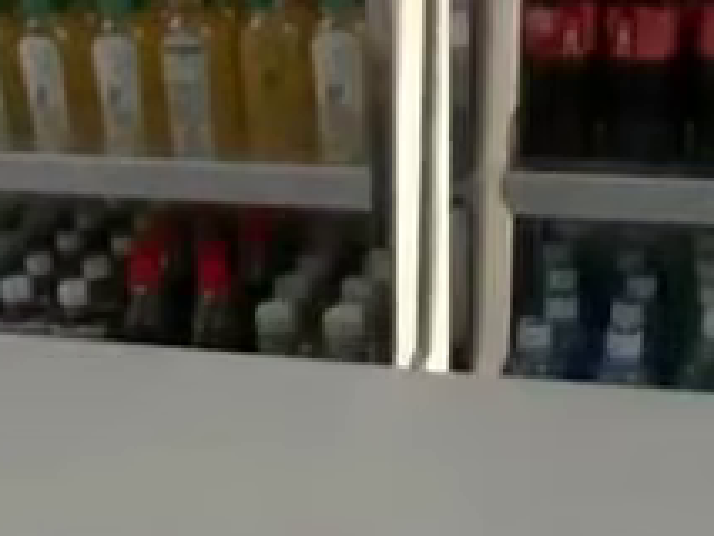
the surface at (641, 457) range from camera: 42.4 cm.
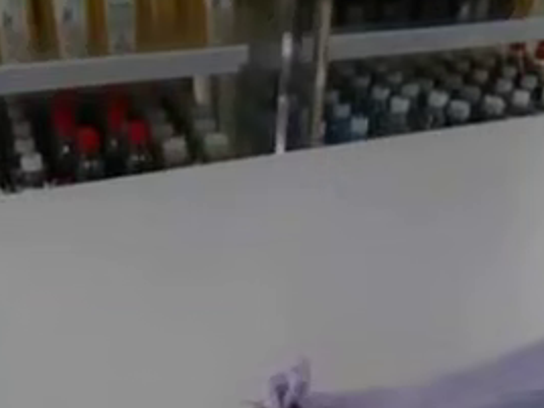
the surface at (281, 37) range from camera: 97.7 cm.
